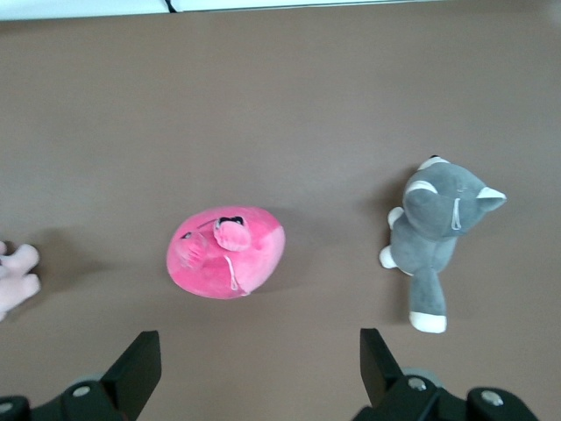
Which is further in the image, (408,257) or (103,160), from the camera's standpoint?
(103,160)

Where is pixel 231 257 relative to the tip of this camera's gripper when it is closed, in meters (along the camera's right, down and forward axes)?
(-0.060, 0.004, 0.309)

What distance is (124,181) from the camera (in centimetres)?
62.1

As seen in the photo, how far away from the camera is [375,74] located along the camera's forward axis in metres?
0.62

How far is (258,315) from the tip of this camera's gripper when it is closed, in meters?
0.48

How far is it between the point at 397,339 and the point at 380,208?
9.71 inches

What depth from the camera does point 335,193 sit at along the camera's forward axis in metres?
0.62

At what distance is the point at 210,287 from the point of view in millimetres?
506

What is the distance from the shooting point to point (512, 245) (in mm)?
625

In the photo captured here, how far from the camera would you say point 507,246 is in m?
0.62

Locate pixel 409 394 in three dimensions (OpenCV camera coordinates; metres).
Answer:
(0.038, 0.054, 0.099)

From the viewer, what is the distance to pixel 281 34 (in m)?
0.62

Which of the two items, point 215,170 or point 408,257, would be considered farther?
point 215,170

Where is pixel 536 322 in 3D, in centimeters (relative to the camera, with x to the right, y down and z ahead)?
(47.3, 20.6, 62.7)

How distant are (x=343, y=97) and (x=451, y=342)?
1.629 feet

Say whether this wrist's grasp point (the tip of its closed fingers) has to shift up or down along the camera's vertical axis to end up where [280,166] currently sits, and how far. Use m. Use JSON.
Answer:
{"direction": "up", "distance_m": 0.143}

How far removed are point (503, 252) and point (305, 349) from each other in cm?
41.0

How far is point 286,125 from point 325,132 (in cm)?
7.3

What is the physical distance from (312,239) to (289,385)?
0.907ft

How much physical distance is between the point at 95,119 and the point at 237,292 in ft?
1.36

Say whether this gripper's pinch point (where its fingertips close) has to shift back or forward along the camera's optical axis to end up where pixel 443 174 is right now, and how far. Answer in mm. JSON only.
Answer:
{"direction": "forward", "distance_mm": 320}

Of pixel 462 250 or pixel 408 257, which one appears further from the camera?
pixel 462 250

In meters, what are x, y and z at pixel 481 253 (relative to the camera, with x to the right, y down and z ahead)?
(0.369, 0.078, 0.625)

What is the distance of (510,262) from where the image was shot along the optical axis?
62.6 centimetres

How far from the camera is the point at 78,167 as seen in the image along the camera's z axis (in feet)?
2.03
